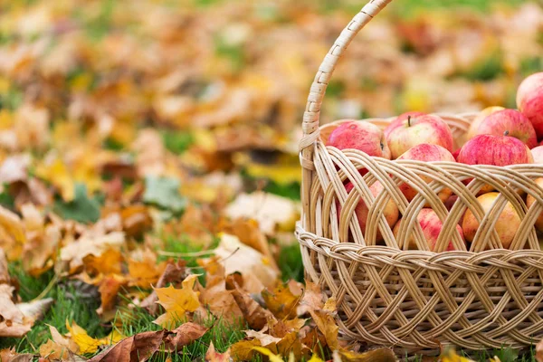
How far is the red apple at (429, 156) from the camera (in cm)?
217.0
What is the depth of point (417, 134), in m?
2.228
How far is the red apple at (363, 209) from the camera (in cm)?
216.2
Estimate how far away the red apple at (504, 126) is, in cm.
223.3
